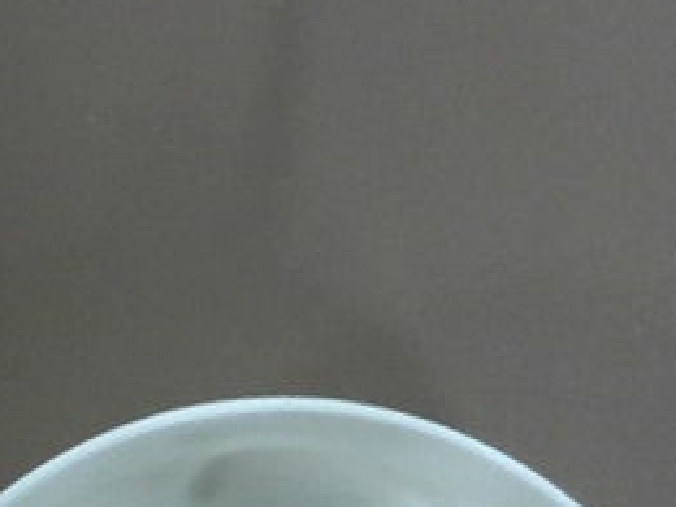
Query: I want to know how far the spot at (209, 367) is from the camera. Answer in cm. Just the number.
Result: 19.4
Query: Tell me how far into the scene the spot at (664, 261) sits, measured from the camera. Answer in cm. Just the number.
Result: 20.4
Query: what is distance of the spot at (219, 375) to the camera
Answer in cm. Just the number.
Result: 19.5
Query: Could you estimate how far the spot at (549, 97) is from the camera (cm)? Just the number.
Result: 20.3
